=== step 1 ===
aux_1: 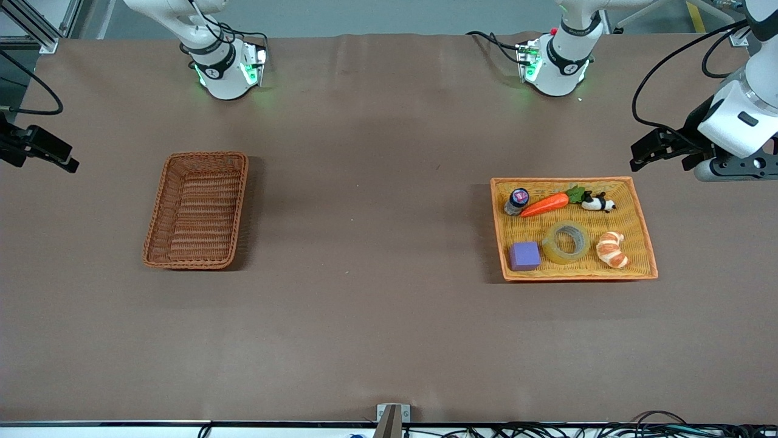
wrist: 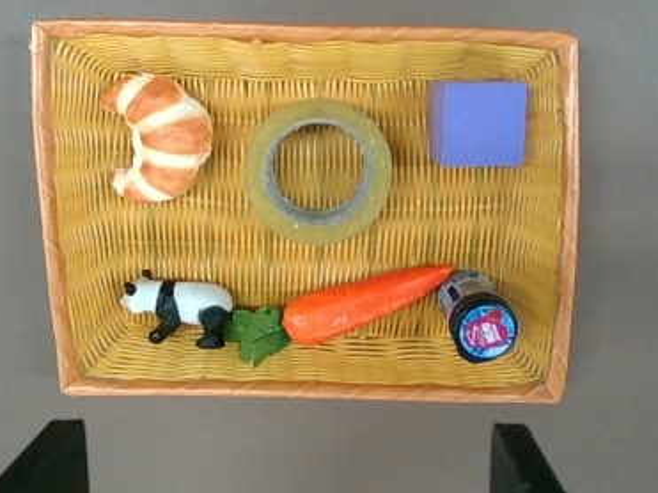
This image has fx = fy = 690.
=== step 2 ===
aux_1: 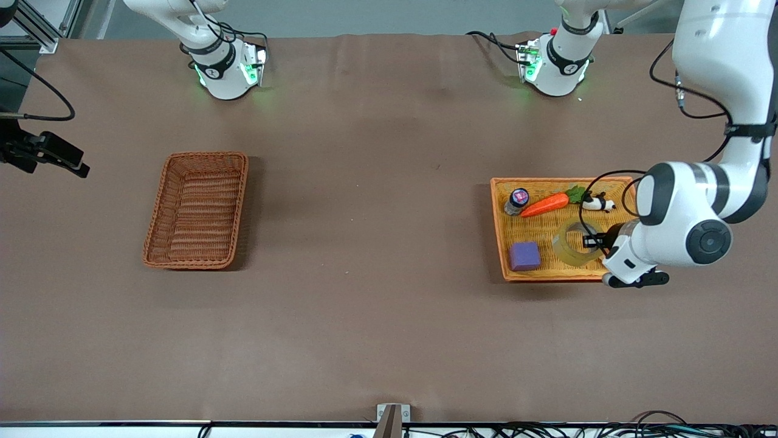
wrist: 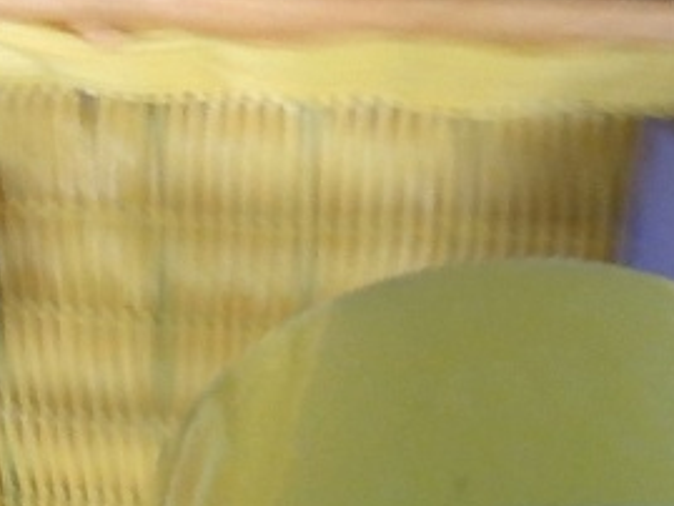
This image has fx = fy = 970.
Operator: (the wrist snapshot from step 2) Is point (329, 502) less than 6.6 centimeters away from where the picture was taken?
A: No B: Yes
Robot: A: No
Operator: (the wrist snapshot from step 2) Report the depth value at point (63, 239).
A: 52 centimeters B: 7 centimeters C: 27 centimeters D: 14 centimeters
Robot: C: 27 centimeters
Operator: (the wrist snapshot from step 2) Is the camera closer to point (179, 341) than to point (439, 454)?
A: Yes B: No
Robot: B: No
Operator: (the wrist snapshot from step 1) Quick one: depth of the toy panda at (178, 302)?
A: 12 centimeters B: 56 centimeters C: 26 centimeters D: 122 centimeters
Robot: B: 56 centimeters
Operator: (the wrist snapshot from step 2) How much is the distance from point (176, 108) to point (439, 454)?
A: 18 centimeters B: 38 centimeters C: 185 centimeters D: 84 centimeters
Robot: A: 18 centimeters
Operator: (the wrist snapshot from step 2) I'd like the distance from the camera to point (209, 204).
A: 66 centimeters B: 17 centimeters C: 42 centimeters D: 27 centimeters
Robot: D: 27 centimeters
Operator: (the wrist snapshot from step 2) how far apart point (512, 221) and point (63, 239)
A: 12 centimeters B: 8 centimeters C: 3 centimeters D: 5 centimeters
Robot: A: 12 centimeters
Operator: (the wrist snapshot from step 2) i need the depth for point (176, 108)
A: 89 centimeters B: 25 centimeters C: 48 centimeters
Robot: B: 25 centimeters
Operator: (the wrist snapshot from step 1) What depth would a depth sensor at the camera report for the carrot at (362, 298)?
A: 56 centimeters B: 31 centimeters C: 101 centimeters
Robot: A: 56 centimeters
